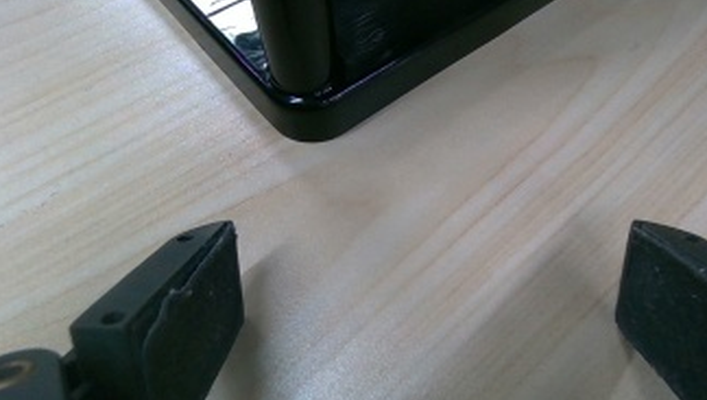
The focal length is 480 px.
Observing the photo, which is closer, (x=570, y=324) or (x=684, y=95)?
(x=570, y=324)

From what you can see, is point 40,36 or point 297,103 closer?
point 297,103

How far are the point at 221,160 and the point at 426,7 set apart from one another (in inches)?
2.73

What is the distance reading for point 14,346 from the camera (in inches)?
4.01

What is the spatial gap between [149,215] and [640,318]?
0.11 m

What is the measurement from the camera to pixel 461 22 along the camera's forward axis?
0.13 meters

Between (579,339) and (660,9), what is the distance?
0.11 m

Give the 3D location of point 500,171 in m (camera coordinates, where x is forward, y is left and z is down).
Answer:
(0.117, -0.037, -0.007)

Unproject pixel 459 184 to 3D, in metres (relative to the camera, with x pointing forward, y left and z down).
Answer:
(0.116, -0.026, -0.004)

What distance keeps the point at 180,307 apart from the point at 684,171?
12.0 cm

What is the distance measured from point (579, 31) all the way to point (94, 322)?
0.475 ft

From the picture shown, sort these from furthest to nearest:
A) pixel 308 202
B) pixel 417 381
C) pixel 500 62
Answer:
pixel 500 62, pixel 308 202, pixel 417 381

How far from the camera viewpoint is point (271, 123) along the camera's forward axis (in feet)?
0.42

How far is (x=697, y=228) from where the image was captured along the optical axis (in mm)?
107

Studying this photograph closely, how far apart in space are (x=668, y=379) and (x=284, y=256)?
78mm

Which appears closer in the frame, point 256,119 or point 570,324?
point 570,324

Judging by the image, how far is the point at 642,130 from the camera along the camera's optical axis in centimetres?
12.2

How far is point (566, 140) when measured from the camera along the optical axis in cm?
12.1

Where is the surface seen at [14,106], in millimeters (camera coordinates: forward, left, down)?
(135, 92, -25)

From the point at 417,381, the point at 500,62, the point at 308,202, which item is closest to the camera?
the point at 417,381

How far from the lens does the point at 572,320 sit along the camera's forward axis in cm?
9.8

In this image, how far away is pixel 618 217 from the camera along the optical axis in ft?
0.36

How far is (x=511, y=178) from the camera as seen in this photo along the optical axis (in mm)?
116
